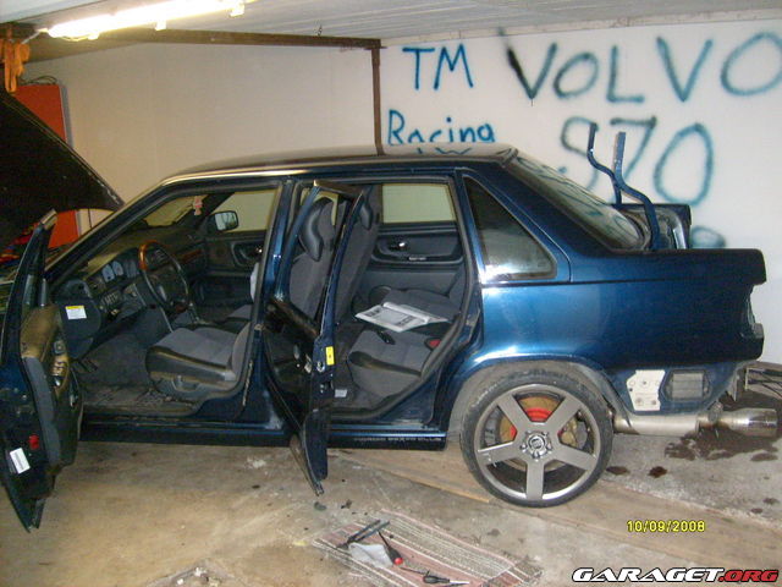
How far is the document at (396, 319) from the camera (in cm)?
391.2
